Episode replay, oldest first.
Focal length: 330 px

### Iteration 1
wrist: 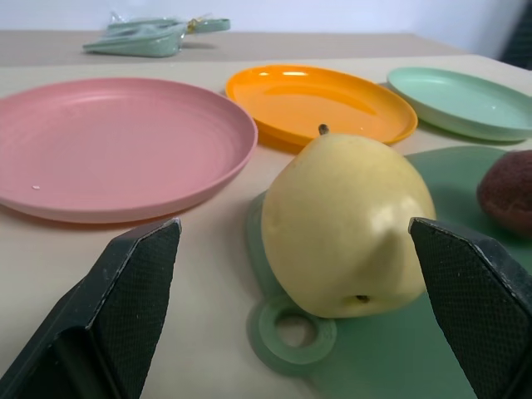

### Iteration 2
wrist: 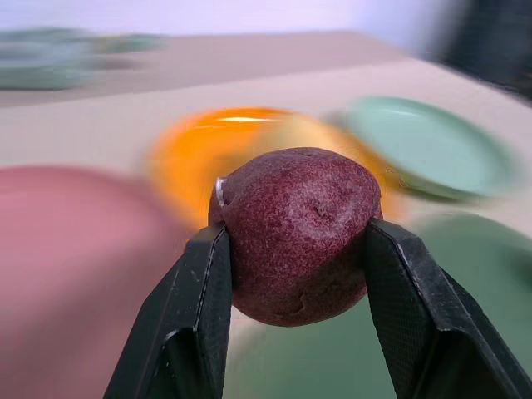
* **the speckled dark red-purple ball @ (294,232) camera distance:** 87 mm
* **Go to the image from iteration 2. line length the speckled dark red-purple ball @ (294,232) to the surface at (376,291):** 26 mm
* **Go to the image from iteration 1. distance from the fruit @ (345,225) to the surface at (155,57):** 436 mm
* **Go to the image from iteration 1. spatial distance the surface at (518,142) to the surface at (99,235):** 406 mm
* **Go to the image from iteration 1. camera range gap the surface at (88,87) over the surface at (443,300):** 202 mm
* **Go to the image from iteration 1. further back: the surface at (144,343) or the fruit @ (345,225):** The fruit @ (345,225)
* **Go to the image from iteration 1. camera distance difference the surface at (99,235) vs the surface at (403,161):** 48 mm
